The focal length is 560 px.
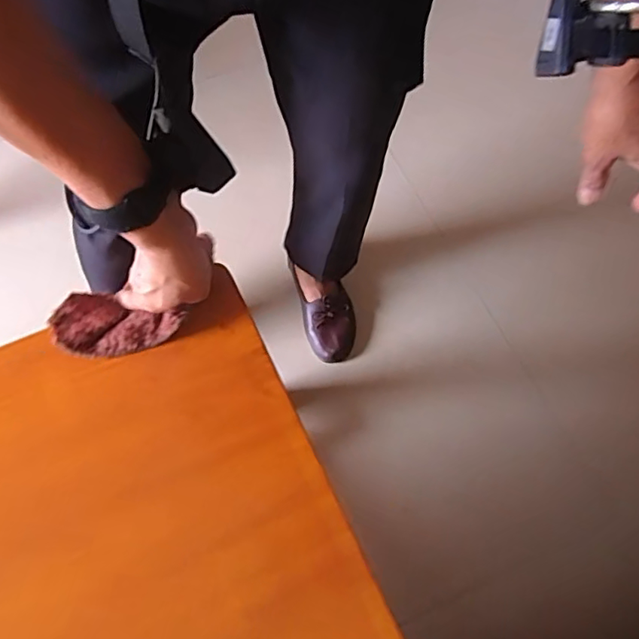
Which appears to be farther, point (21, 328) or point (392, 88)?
point (21, 328)

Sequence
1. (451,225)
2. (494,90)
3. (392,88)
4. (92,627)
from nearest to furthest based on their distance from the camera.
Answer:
1. (92,627)
2. (392,88)
3. (494,90)
4. (451,225)

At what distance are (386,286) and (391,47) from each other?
586 mm

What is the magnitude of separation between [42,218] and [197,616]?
1034mm

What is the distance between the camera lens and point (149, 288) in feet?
1.557

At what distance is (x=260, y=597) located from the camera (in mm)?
483

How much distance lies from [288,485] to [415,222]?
66.2 cm

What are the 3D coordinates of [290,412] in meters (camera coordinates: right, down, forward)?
(-0.027, 0.089, 0.531)

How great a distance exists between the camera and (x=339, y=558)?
1.607 feet

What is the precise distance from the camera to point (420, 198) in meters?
1.030

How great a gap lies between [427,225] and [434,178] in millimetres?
86

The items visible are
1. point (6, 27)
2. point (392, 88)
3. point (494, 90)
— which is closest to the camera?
point (6, 27)

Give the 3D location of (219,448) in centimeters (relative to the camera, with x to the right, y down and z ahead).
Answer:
(-9.4, 12.1, 52.5)

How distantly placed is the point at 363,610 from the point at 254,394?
21.2 centimetres

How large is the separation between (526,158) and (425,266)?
275 mm

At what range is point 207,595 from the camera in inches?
19.05

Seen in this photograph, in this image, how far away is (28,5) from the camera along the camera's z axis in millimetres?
311

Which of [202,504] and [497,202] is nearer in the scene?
[202,504]

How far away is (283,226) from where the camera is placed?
94.4 cm

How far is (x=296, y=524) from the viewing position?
50.1 centimetres

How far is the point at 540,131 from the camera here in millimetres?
1027

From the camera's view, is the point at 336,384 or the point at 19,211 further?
the point at 19,211

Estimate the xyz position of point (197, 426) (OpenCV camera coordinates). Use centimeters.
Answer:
(-11.6, 10.2, 53.0)
